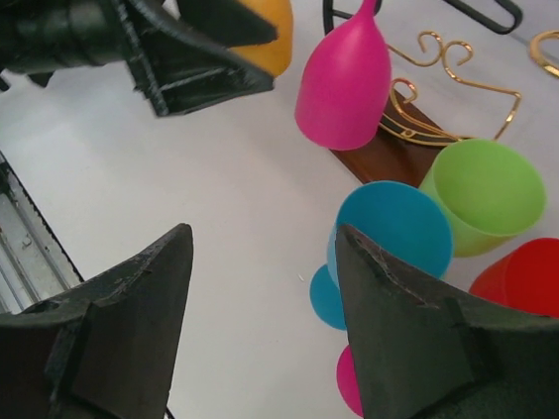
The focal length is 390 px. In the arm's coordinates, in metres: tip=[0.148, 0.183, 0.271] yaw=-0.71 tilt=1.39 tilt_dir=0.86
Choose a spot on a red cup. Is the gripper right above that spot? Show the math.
Red cup: pixel (536, 279)
Spot straight below the gripper: (263, 330)
Error right in the picture ≈ 0.195 m
Error up in the picture ≈ 0.013 m
Picture right, in the arm's axes = (cos(yaw), sin(yaw)) = (cos(-0.71), sin(-0.71)) = (0.758, -0.652)
Picture up, in the arm's axes = (-sin(yaw), cos(yaw)) = (0.652, 0.758)
Move = error right × picture right + error up × picture up = 0.195 × (0.758, -0.652) + 0.013 × (0.652, 0.758) = (0.156, -0.117) m
Target = tip + move = (0.148, 0.183) + (0.156, -0.117) = (0.304, 0.066) m
Length of the move = √(0.156² + (-0.117)²) = 0.195 m
Lined up (within 0.02 m)? 0.195 ≥ 0.02, so no
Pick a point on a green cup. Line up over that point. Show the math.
Green cup: pixel (490, 193)
Spot straight below the gripper: (263, 330)
Error right in the picture ≈ 0.190 m
Error up in the picture ≈ 0.090 m
Picture right, in the arm's axes = (cos(yaw), sin(yaw)) = (cos(-0.71), sin(-0.71)) = (0.758, -0.652)
Picture up, in the arm's axes = (-sin(yaw), cos(yaw)) = (0.652, 0.758)
Move = error right × picture right + error up × picture up = 0.190 × (0.758, -0.652) + 0.090 × (0.652, 0.758) = (0.203, -0.056) m
Target = tip + move = (0.148, 0.183) + (0.203, -0.056) = (0.351, 0.127) m
Length of the move = √(0.203² + (-0.056)²) = 0.211 m
Lined up before the move (within 0.02 m)? 0.211 ≥ 0.02, so no
